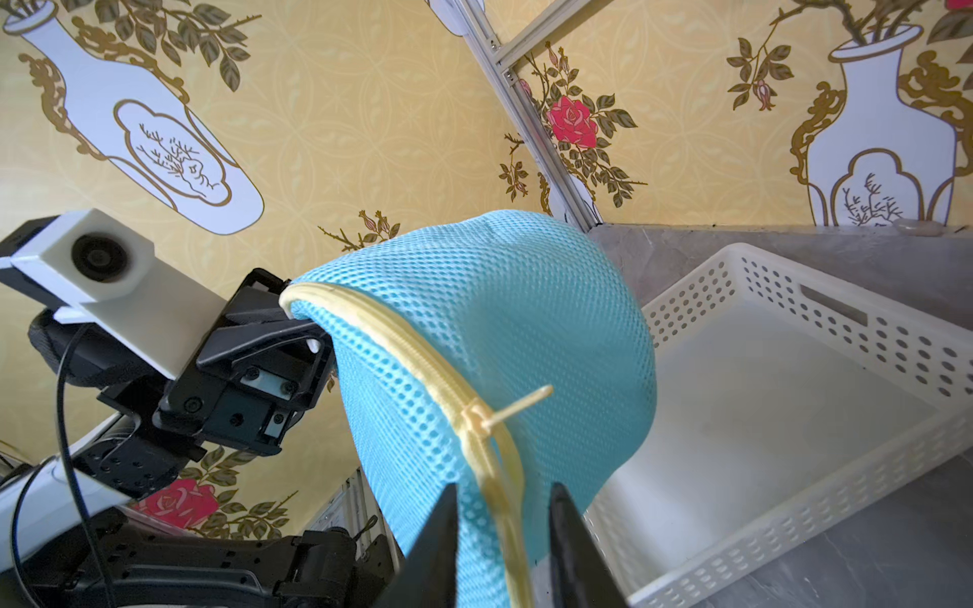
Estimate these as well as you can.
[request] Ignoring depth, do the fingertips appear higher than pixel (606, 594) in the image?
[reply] Yes.
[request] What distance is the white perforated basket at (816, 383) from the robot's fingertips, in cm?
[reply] 41.6 cm.
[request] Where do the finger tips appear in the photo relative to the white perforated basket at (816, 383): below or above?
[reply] Below.
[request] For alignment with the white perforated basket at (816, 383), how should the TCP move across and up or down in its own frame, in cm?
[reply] 32.5 cm to the right; 13.6 cm down.
